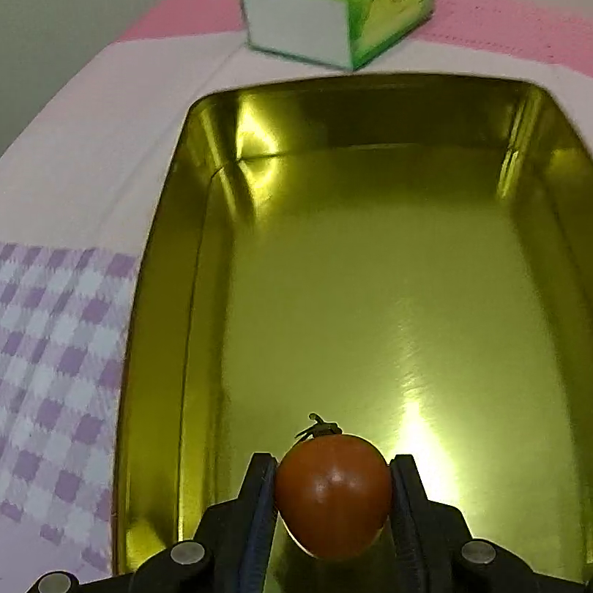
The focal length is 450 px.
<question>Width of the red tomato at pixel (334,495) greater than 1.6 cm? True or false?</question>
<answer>True</answer>
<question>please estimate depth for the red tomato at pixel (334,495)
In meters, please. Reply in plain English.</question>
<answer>Along the camera's viewing axis, the red tomato at pixel (334,495) is 0.103 m out.</answer>
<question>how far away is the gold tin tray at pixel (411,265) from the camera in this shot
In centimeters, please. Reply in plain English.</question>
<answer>The depth of the gold tin tray at pixel (411,265) is 19.1 cm.</answer>
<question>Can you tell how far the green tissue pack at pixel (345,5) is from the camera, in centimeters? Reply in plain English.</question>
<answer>From the viewpoint of this photo, the green tissue pack at pixel (345,5) is 21.9 cm away.</answer>
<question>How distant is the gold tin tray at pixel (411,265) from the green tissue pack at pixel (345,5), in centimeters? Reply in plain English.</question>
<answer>Measured point to point, the green tissue pack at pixel (345,5) and the gold tin tray at pixel (411,265) are 18.1 cm apart.</answer>
